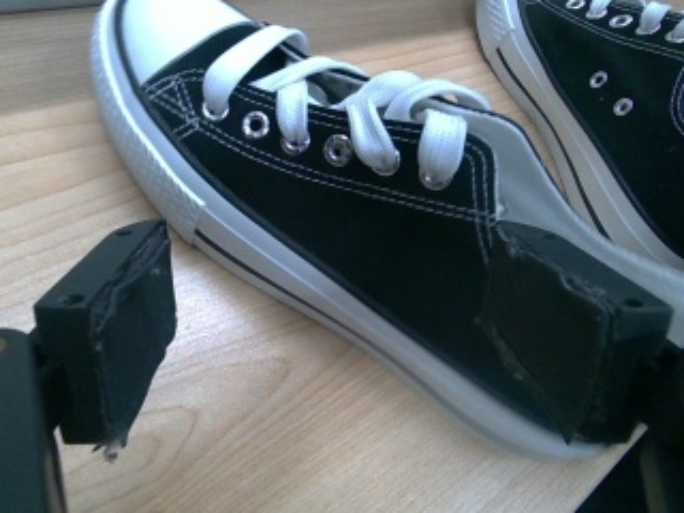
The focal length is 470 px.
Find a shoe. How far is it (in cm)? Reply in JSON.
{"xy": [343, 182], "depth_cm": 15.0}
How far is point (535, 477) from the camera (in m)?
0.175
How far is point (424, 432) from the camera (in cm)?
17.1
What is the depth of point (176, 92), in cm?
16.7
